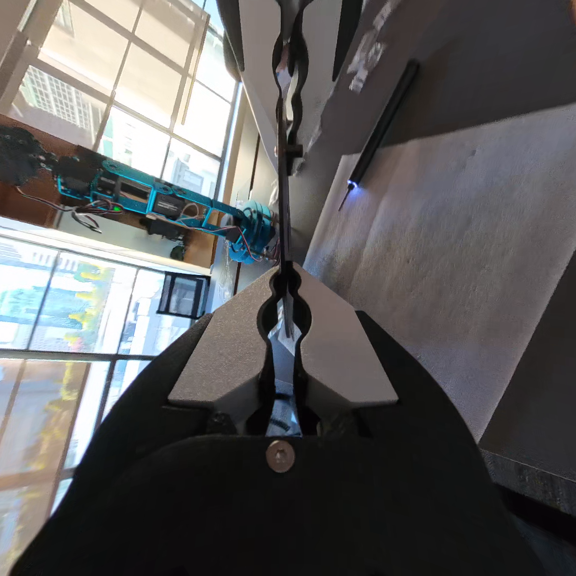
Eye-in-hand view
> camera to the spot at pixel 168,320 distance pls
340.2 cm
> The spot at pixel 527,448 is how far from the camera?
15.8 cm
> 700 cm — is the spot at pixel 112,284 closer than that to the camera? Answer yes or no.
Yes
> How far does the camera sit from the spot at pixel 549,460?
15.0 cm
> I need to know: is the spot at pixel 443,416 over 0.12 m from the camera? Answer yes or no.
No
